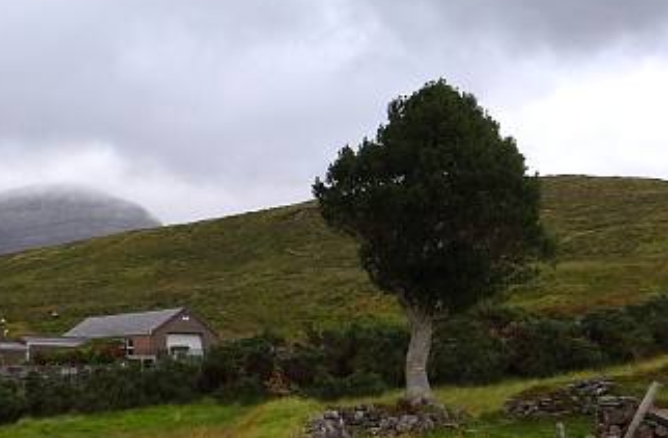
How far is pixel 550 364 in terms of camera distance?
3656 centimetres

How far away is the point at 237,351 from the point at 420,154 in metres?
12.2

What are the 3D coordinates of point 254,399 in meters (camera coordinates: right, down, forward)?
(-2.98, 6.79, 37.84)

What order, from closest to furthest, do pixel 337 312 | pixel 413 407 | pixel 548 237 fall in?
pixel 413 407, pixel 548 237, pixel 337 312

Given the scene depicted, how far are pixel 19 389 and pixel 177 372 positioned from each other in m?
6.62

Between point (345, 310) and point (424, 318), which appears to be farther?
point (345, 310)

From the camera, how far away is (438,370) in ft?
128

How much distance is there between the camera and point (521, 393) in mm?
30056

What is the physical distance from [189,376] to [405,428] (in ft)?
46.0

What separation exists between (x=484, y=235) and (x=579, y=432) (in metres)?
9.83

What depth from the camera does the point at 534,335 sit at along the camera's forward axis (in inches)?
1512

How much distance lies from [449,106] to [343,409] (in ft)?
37.4

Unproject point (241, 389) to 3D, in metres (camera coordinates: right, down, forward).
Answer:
(-3.49, 6.49, 38.40)

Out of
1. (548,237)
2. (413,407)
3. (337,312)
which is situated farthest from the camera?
(337,312)

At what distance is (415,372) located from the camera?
33.1m

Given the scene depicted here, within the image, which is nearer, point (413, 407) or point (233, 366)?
point (413, 407)

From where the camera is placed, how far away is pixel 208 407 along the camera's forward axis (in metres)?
36.8

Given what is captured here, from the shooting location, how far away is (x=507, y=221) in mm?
34442

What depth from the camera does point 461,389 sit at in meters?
36.8

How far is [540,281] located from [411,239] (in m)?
40.1

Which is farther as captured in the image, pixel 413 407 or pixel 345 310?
pixel 345 310

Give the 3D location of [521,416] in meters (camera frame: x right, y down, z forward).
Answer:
(5.35, 5.63, 28.58)

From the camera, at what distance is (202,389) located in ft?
129
